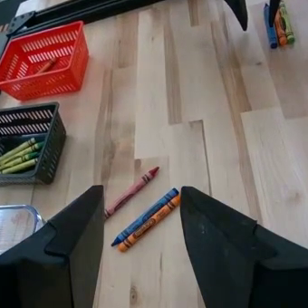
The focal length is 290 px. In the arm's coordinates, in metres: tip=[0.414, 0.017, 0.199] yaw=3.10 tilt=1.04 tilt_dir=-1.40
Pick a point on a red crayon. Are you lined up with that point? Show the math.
Red crayon: pixel (132, 192)
Spot straight below the gripper: (208, 298)
Offset right in the picture ≈ -0.063 m
Offset up in the picture ≈ 0.113 m
Picture right, in the arm's axes = (cos(yaw), sin(yaw)) = (cos(3.10), sin(3.10)) = (-0.999, 0.042)
Picture up, in the arm's axes = (-sin(yaw), cos(yaw)) = (-0.042, -0.999)
Move = offset right × picture right + offset up × picture up = -0.063 × (-0.999, 0.042) + 0.113 × (-0.042, -0.999) = (0.058, -0.116) m
New position = tip + move = (0.414, 0.017) + (0.058, -0.116) = (0.472, -0.099) m
Distance to move = √(0.058² + (-0.116)²) = 0.130 m
Lined up (within 0.02 m)? 0.130 ≥ 0.02, so no
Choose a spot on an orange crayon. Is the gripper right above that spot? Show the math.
Orange crayon: pixel (154, 221)
Spot straight below the gripper: (208, 298)
Offset right in the picture ≈ -0.040 m
Offset up in the picture ≈ 0.075 m
Picture right, in the arm's axes = (cos(yaw), sin(yaw)) = (cos(3.10), sin(3.10)) = (-0.999, 0.042)
Picture up, in the arm's axes = (-sin(yaw), cos(yaw)) = (-0.042, -0.999)
Move = offset right × picture right + offset up × picture up = -0.040 × (-0.999, 0.042) + 0.075 × (-0.042, -0.999) = (0.037, -0.077) m
New position = tip + move = (0.414, 0.017) + (0.037, -0.077) = (0.451, -0.060) m
Distance to move = √(0.037² + (-0.077)²) = 0.085 m
Lined up (within 0.02 m)? 0.085 ≥ 0.02, so no
